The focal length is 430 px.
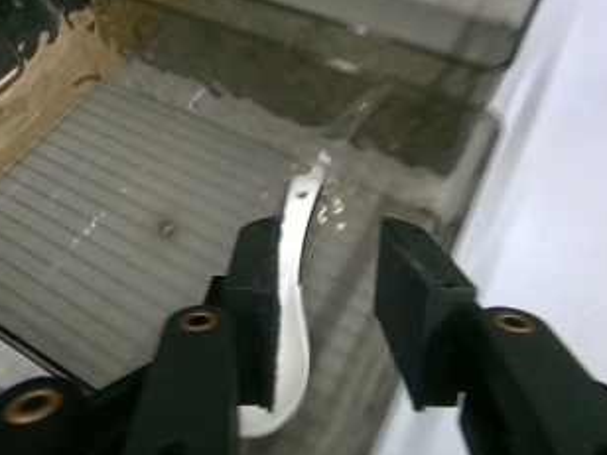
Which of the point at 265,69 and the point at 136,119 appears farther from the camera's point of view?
the point at 136,119

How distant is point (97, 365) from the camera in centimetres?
19.4

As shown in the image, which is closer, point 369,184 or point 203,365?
point 203,365

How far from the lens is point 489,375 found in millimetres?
66

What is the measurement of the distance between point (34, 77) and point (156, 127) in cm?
8.0

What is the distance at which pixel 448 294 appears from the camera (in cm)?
7.6

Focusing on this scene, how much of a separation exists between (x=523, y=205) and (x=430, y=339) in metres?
0.182

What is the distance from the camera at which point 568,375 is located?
0.060 meters

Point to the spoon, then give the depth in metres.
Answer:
(298, 316), 0.188 metres

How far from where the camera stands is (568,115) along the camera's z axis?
0.855 ft

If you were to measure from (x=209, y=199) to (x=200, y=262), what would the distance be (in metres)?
0.038

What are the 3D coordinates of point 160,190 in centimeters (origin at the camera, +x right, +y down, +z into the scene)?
(-8.1, -2.1, 24.0)

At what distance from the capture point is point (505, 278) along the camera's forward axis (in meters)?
0.211

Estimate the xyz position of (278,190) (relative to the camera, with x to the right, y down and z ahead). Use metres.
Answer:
(-0.014, -0.021, 0.239)

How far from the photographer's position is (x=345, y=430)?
17.9 cm

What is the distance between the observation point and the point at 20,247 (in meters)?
0.225

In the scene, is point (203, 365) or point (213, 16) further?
point (213, 16)

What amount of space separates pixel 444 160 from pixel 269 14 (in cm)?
11.8
